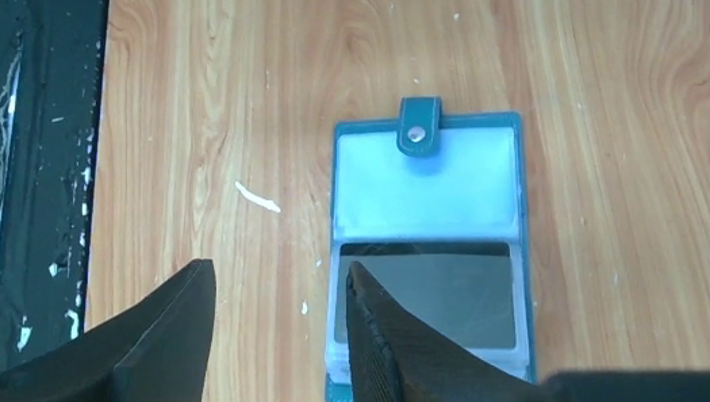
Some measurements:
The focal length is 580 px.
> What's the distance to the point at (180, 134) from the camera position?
36.3 cm
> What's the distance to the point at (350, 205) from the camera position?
32.2 cm
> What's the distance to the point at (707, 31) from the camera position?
33.1 cm
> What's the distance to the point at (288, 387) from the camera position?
31.0 cm
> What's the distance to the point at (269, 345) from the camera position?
31.8 cm
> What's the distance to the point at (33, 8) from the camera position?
40.9 cm
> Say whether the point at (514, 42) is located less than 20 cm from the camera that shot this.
No
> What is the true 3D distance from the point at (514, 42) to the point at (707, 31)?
9.9 cm
